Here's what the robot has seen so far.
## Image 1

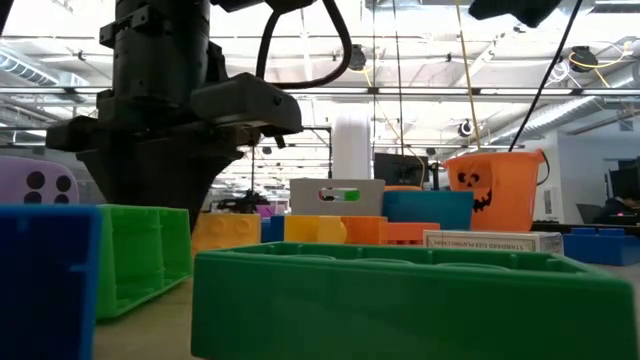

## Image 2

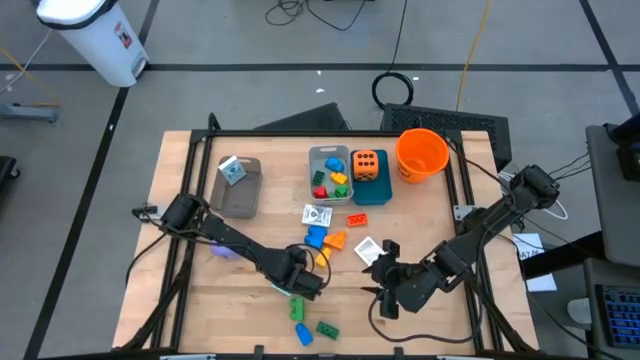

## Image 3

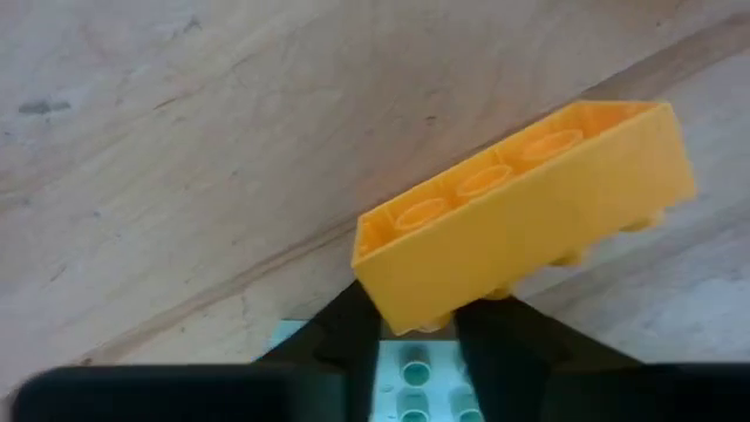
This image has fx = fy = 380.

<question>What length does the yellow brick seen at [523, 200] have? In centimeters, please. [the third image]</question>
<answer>Around 6.4 centimeters long.</answer>
